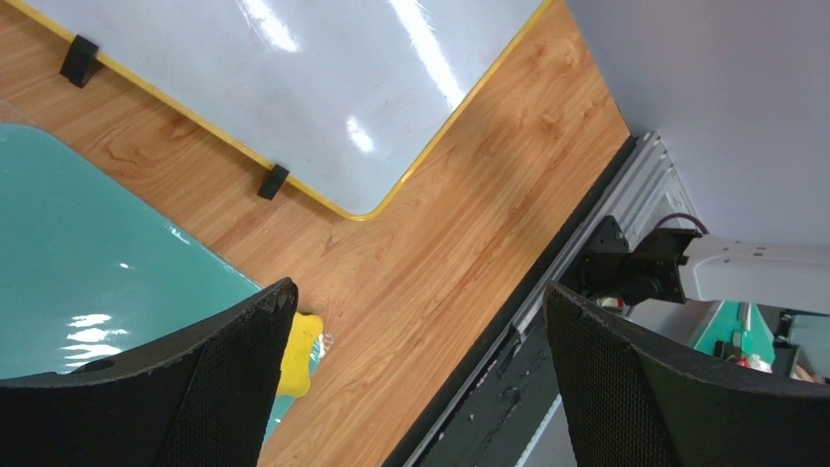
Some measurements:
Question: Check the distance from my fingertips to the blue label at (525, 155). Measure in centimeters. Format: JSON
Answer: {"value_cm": null}

Question: At which pixel can you see a whiteboard, and how far away, in centimeters? Format: JSON
Answer: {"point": [321, 78], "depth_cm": 33.3}

